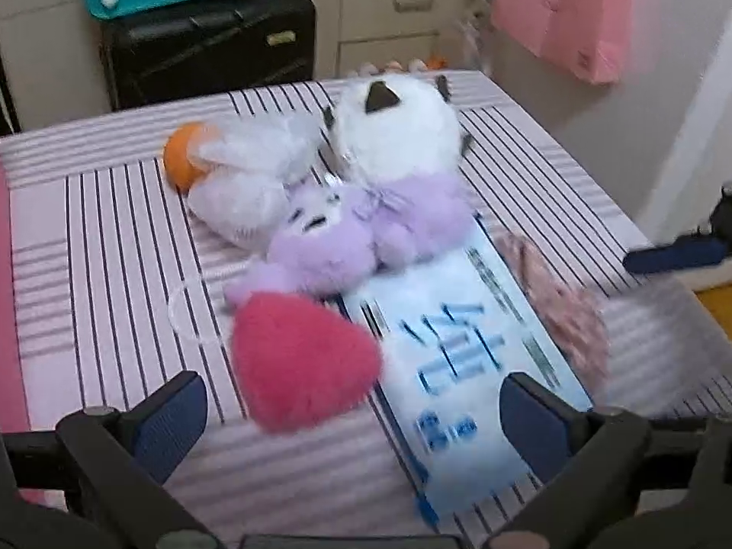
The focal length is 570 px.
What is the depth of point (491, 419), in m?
0.22
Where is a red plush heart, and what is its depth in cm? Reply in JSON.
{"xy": [301, 361], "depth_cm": 22.4}
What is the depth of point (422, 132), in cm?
30.3
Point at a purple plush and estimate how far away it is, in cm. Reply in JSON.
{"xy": [343, 234], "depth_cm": 26.4}
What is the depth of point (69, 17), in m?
0.91
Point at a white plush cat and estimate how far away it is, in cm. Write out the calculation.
Location: (396, 131)
Opposite edges: (328, 135), (458, 118)
Size in the image = sqrt((458 - 328)^2 + (135 - 118)^2) = 131 px
True size ≈ 7.6 cm
Depth = focal length * true size / size in the image = 570 * 7.6 / 131 = 33.1 cm
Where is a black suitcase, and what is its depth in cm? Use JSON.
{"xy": [210, 40], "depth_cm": 84.6}
